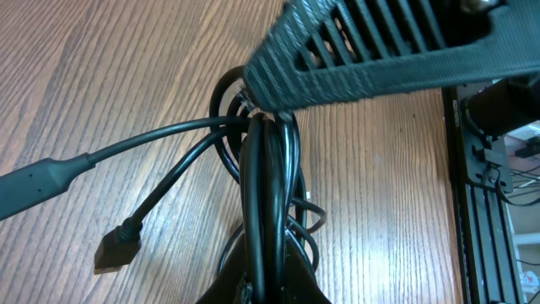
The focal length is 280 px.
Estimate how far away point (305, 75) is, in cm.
8.1
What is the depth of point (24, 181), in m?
0.092
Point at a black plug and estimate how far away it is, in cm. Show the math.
Location: (119, 247)
Opposite edges: (102, 240), (133, 257)
Apparent span = sqrt((133 - 102)**2 + (257 - 240)**2) = 35 px
True span ~ 1.6 cm
Depth = focal length * true span / apparent span = 280 * 1.6 / 35 = 12.8 cm
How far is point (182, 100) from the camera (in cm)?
30.2
